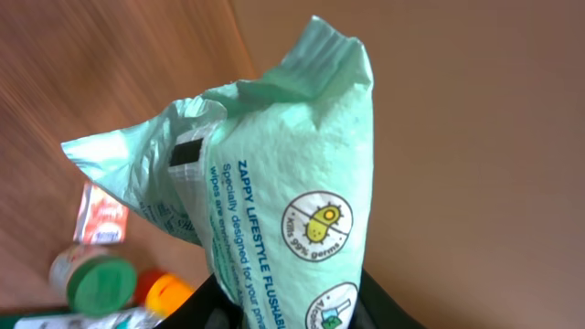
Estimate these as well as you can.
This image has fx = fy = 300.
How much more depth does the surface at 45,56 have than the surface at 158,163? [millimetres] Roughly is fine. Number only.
246
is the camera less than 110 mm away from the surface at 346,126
yes
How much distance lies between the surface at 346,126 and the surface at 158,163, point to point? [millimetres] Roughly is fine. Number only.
57
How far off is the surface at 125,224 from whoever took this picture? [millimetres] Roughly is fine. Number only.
404
